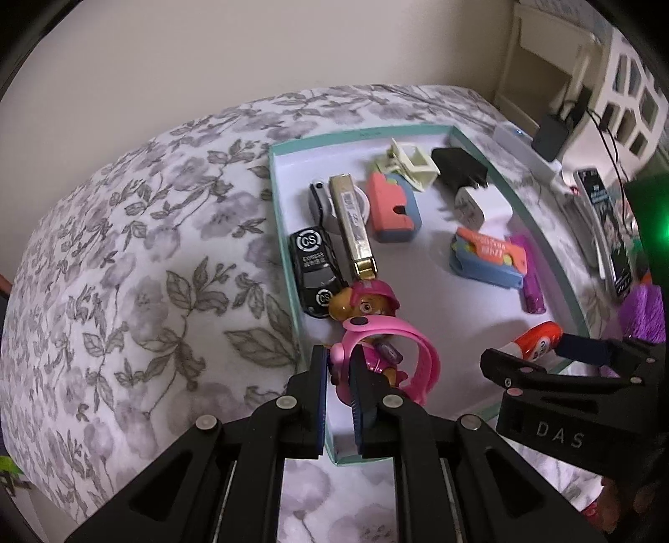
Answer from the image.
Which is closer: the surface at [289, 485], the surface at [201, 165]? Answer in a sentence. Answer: Between the surface at [289, 485] and the surface at [201, 165], the one more in the foreground is the surface at [289, 485].
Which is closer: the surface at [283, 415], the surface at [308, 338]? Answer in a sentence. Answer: Between the surface at [283, 415] and the surface at [308, 338], the one more in the foreground is the surface at [283, 415].
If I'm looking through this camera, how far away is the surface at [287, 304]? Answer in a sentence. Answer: The scene depth at the surface at [287, 304] is 19.9 cm.
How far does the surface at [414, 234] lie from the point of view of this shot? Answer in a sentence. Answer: Measured from the camera, the surface at [414, 234] is 20.5 cm away.
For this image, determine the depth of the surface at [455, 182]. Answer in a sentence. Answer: Measured from the camera, the surface at [455, 182] is 21.5 cm away.
